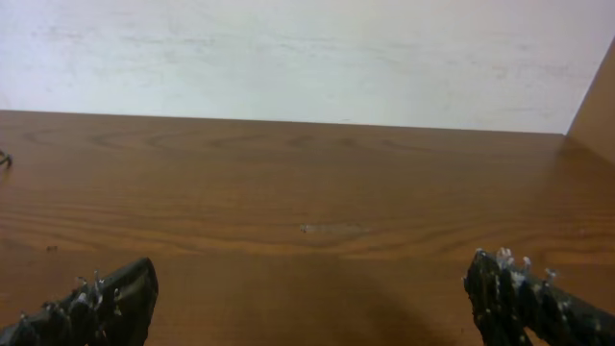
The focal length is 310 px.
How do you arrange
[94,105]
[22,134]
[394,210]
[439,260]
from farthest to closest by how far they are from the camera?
[94,105]
[22,134]
[394,210]
[439,260]

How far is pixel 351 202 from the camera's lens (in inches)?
15.58

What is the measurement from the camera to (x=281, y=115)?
23.26 inches

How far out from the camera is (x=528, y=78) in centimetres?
56.0

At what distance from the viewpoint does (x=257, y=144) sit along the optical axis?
1.690ft

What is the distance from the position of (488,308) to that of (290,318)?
0.686 feet

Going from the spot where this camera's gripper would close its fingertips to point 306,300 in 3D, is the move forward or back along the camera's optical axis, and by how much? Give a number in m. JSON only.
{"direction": "forward", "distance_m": 0.180}

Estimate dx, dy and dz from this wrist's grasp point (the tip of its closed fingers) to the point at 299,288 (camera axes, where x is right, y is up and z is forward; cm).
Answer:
(-0.5, -7.2, 19.0)

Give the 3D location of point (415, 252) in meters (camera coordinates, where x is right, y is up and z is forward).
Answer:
(0.117, -0.085, 0.328)

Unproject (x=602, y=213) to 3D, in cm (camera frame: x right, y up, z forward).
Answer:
(38.5, -5.4, 39.9)

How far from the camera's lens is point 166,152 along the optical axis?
1.572ft

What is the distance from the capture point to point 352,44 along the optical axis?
0.53 m

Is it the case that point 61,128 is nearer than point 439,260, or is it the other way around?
point 439,260

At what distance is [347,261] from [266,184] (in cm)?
16.2

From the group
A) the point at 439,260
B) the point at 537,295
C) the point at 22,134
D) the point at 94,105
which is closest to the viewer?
the point at 537,295

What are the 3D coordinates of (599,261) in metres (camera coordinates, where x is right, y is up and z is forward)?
(0.310, -0.095, 0.326)

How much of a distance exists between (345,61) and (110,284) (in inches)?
20.77

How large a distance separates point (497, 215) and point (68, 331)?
1.421ft

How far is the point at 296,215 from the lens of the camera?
0.37m

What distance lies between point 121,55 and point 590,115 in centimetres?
84.8

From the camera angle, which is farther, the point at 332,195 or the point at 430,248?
the point at 332,195

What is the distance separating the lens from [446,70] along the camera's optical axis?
1.810 feet

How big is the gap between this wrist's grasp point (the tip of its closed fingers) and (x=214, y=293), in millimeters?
211

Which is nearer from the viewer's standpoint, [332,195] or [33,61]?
[332,195]

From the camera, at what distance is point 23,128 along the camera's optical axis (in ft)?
1.72

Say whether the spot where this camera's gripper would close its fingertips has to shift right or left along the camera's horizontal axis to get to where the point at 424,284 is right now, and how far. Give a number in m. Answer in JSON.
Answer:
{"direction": "right", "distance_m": 0.114}

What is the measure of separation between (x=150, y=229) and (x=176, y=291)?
95 mm
